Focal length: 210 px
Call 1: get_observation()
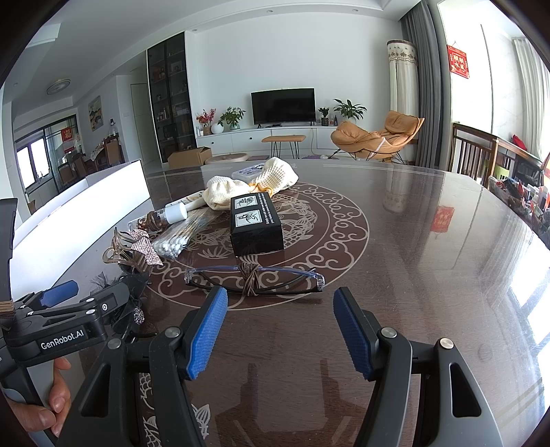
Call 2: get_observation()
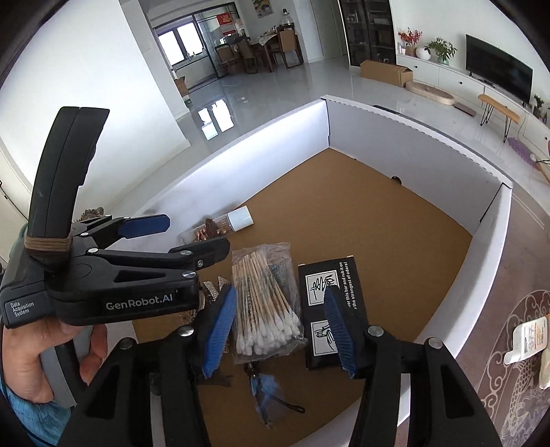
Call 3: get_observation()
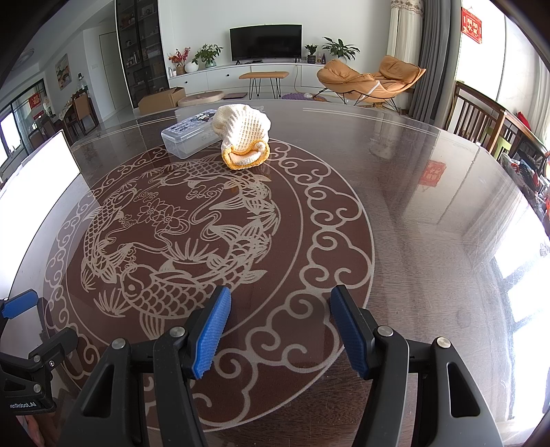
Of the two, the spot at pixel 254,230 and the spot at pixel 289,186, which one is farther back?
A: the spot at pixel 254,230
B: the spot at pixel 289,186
B
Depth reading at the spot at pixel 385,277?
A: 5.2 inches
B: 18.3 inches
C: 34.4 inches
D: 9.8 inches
A
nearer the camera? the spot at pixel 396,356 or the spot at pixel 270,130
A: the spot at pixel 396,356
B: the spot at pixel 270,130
A
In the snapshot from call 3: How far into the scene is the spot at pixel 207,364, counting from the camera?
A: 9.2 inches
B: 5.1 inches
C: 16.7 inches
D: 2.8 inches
D
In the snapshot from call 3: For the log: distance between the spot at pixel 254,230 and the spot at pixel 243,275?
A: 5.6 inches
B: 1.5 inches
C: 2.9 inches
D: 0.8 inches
B
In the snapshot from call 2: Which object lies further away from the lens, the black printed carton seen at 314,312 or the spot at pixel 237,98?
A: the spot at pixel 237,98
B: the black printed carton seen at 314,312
A
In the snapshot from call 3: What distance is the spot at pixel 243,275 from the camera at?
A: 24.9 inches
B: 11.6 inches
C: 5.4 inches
C
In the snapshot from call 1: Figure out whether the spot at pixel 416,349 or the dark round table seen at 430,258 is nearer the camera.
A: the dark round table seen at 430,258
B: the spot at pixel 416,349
B
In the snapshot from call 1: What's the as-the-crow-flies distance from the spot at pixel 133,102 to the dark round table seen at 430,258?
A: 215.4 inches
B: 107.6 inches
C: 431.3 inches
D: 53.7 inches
A
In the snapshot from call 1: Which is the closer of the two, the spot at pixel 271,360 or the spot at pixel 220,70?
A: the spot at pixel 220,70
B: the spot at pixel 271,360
B
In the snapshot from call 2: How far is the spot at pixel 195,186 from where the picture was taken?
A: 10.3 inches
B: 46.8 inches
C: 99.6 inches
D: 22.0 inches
A
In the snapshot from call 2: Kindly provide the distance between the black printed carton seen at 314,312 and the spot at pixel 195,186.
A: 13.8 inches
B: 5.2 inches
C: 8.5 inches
C
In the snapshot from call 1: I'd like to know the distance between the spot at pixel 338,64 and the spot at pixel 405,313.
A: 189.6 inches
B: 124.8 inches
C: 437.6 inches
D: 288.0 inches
B
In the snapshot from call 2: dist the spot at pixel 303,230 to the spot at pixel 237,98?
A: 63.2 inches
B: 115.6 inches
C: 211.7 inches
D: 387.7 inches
B
